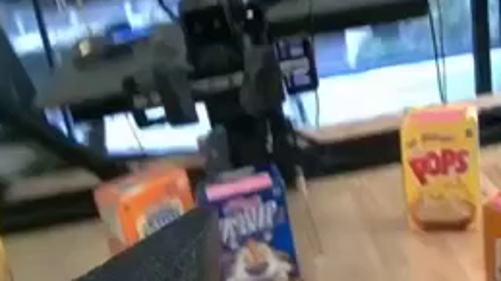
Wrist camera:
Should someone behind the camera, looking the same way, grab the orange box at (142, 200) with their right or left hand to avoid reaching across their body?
Left.
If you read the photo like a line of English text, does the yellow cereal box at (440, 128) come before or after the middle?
After.
